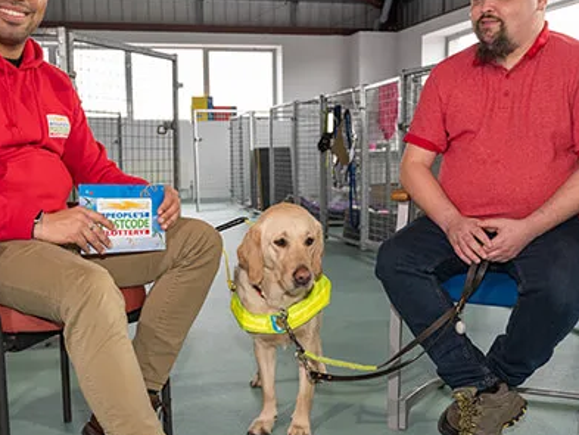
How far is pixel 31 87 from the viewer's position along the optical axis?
2.15 m

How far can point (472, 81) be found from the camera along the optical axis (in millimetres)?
2350

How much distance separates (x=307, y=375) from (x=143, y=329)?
64 centimetres

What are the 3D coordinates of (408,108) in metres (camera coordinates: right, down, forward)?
(1.00, -0.91, 5.87)

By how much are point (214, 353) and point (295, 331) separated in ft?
3.89

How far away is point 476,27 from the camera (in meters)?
2.30

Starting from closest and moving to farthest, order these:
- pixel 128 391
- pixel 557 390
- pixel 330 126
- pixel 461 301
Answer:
pixel 128 391 → pixel 461 301 → pixel 557 390 → pixel 330 126

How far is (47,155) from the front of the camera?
214 centimetres

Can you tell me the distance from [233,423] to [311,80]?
12.3m

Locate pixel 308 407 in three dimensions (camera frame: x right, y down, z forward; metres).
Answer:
(0.07, 0.67, 2.41)

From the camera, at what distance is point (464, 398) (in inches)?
85.2

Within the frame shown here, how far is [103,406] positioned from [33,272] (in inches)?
15.4

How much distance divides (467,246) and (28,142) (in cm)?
137

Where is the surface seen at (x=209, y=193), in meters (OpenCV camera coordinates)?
(-1.55, -0.45, 13.43)

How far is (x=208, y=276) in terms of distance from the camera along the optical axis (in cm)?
216

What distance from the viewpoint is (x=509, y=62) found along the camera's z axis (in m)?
2.32

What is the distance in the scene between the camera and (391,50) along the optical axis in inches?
550

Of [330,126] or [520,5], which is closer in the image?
[520,5]

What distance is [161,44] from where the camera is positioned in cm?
1330

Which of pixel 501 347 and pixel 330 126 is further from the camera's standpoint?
pixel 330 126

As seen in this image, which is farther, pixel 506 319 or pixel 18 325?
pixel 506 319

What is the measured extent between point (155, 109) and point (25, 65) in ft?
40.2

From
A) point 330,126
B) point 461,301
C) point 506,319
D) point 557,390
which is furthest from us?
point 330,126
